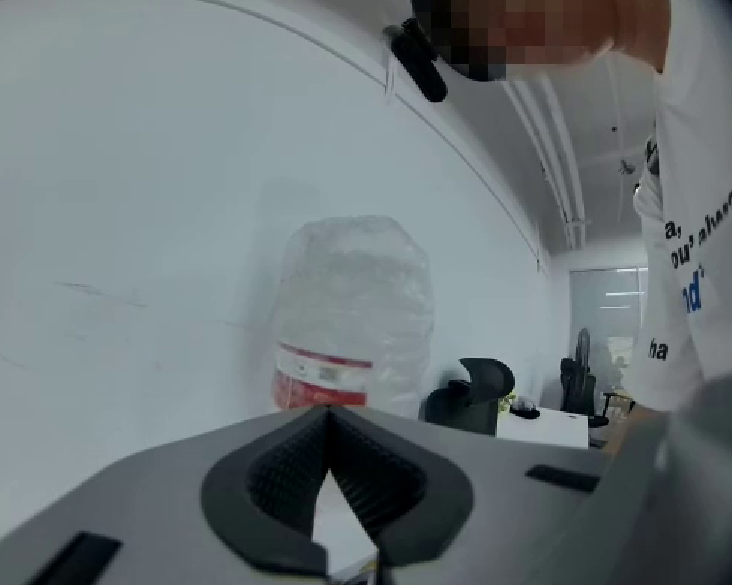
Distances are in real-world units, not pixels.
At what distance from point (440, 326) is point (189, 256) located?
2.660 ft

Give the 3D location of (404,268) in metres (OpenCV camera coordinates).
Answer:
(0.052, -0.032, 0.300)

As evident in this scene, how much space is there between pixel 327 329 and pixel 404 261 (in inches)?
5.36

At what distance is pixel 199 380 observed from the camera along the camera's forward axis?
0.326 m

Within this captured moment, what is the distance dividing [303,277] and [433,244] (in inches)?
26.05

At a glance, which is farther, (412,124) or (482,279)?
(482,279)

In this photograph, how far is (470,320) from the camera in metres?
1.017

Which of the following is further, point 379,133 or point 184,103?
point 379,133

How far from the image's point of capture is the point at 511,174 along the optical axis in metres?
1.795

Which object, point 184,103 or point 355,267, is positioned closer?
point 355,267

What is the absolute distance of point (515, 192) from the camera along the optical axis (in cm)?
188.1

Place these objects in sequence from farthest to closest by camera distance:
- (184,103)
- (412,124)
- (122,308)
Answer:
(412,124), (184,103), (122,308)

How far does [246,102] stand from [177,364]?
0.602 metres

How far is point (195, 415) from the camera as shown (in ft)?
1.028

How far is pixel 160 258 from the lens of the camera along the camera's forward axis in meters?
0.294

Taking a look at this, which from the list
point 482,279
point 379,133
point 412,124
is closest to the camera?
point 379,133

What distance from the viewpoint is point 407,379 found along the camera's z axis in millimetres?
303

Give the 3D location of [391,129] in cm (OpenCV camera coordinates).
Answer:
(11.1, -58.8, 72.7)

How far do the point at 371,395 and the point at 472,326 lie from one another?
35.48 inches

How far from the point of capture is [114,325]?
0.772 ft

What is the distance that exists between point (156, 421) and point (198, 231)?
36.9 centimetres

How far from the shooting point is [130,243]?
0.847 ft

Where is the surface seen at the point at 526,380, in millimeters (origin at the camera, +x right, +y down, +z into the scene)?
(1552, 819, 1921)
